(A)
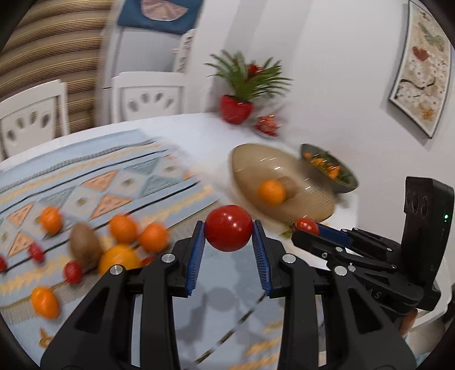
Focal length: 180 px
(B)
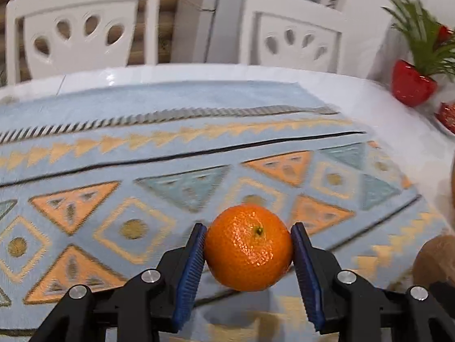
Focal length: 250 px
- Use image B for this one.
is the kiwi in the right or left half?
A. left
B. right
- B. right
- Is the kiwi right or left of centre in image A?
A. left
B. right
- A. left
